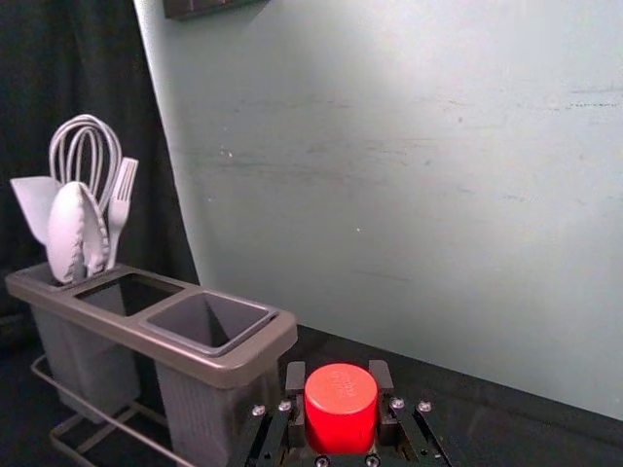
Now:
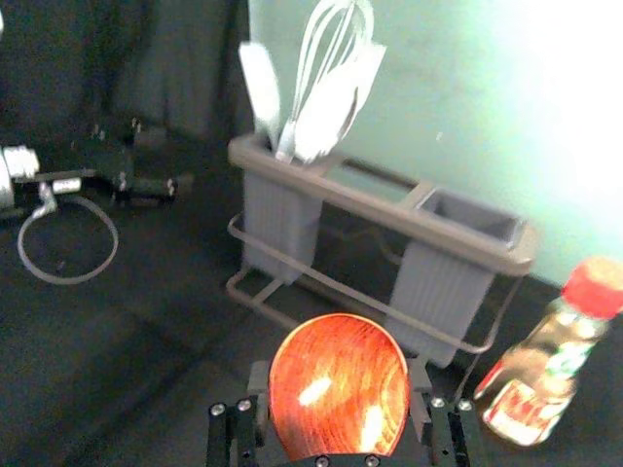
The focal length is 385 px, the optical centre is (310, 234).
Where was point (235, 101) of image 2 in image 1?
[167, 229]
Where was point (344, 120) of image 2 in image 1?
[79, 232]
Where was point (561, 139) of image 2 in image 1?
[470, 212]
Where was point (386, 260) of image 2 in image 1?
hidden
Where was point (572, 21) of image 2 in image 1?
[439, 107]
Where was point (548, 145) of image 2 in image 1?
[460, 219]
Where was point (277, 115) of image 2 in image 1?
[68, 240]
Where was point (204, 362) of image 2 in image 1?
out of view
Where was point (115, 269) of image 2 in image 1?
out of view
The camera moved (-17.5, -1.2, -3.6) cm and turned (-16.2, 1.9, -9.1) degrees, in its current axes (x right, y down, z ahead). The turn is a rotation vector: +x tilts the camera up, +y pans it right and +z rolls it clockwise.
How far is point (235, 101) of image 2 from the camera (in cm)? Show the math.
Same point in image 1: (167, 229)
Lens distortion: small
With the camera's turn undone = (167, 229) rotated by (16.2, -1.9, 9.1) degrees = (156, 90)
Disparity in x = 156 − 235 = -79 px
Pixels from centre = 156 − 310 = -154 px
Depth = (focal length × move right − pixels from centre × move ahead) ÷ disparity = (385 × (-17.5) − (-154) × (-3.6)) ÷ (-79) = (-6737.5 − 554.4) ÷ (-79) = -7291.9 ÷ (-79) = 92.3 cm
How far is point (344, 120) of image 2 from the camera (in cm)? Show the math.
Same point in image 1: (79, 232)
Lens distortion: small
With the camera's turn undone = (79, 232) rotated by (16.2, -1.9, 9.1) degrees = (60, 78)
Disparity in x = 60 − 344 = -284 px
Pixels from centre = 60 − 310 = -250 px
Depth = (focal length × move right − pixels from centre × move ahead) ÷ disparity = (385 × (-17.5) − (-250) × (-3.6)) ÷ (-284) = (-6737.5 − 900) ÷ (-284) = -7637.5 ÷ (-284) = 26.9 cm
